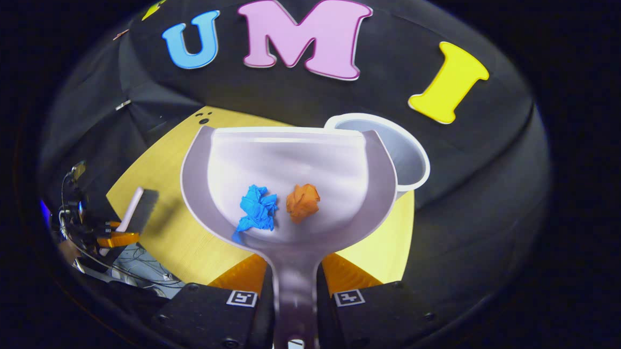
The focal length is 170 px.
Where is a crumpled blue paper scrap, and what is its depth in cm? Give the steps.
Location: (256, 208)
Edge pixels: (240, 207), (275, 212)
Apparent span = sqrt((275 - 240)^2 + (212 - 207)^2) = 35 px
True span: about 3.5 cm
Depth = focal length * true span / apparent span = 170 * 3.5 / 35 = 17.0 cm
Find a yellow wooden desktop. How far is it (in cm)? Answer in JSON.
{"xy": [164, 223], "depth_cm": 40.2}
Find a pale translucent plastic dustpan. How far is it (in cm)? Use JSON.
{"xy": [293, 170], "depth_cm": 18.6}
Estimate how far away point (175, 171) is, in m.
0.536
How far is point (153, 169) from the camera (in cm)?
54.0
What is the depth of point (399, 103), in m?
0.366
